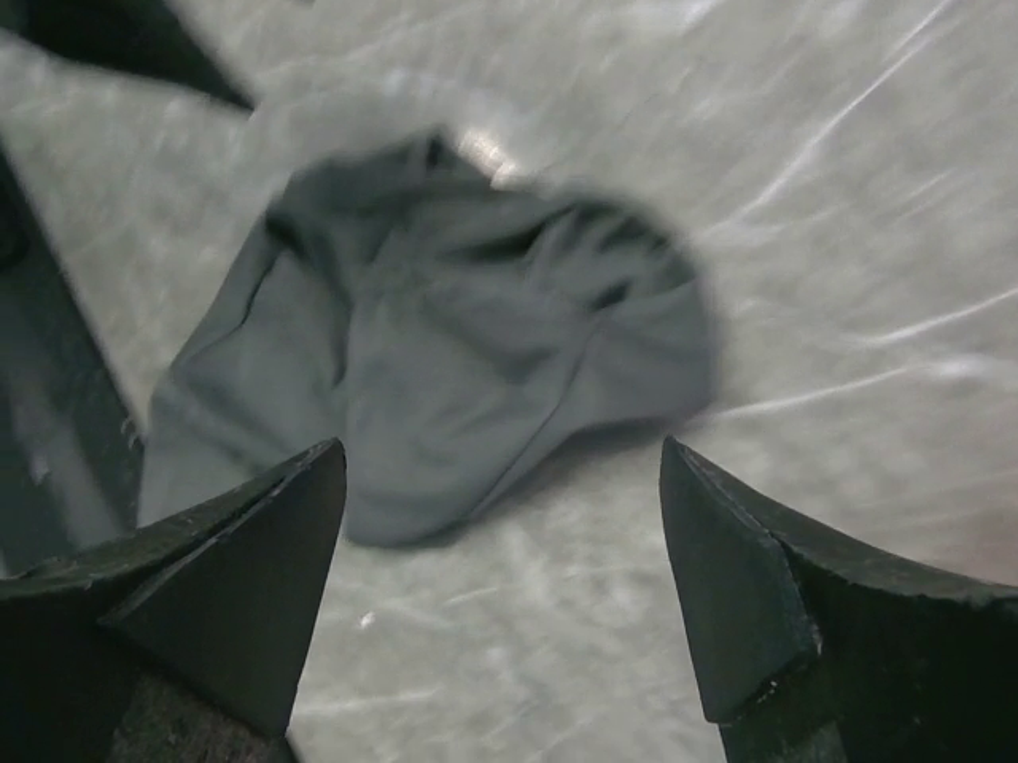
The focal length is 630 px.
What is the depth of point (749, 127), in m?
0.37
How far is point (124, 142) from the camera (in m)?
0.44
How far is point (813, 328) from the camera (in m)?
0.35
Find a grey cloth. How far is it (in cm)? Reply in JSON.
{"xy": [419, 313], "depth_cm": 34.6}
